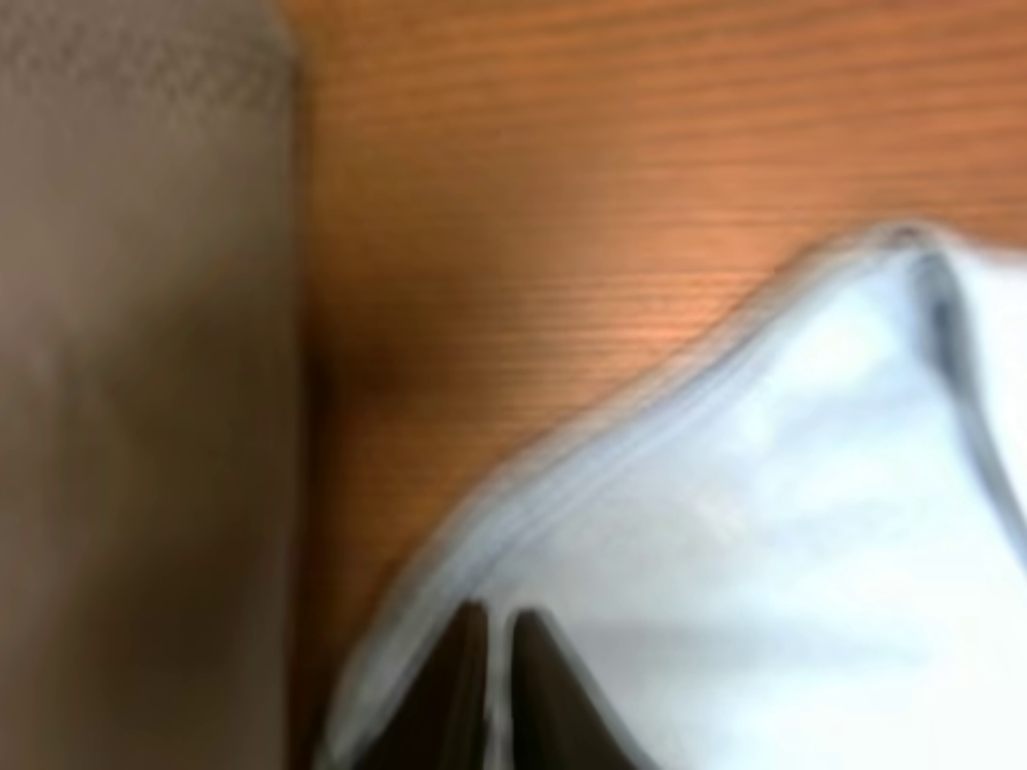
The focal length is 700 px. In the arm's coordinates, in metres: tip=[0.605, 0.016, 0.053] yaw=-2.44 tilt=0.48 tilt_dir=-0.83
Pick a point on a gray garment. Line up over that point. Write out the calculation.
Gray garment: at (839, 542)
Spot straight below the gripper: (504, 551)
Error right in the image ≈ 0.070 m
Error up in the image ≈ 0.002 m
Image right, in the arm's axes = (cos(yaw), sin(yaw)) = (cos(-2.44), sin(-2.44)) = (-0.764, -0.645)
Image up, in the arm's axes = (-sin(yaw), cos(yaw)) = (0.645, -0.764)
Move = error right × image right + error up × image up = 0.070 × (-0.764, -0.645) + 0.002 × (0.645, -0.764) = (-0.052, -0.047) m
New position = tip + move = (0.605, 0.016) + (-0.052, -0.047) = (0.553, -0.031) m
Length of the move = √((-0.052)² + (-0.047)²) = 0.070 m
Lined up before moving (within 0.02 m)? 0.070 ≥ 0.02, so no
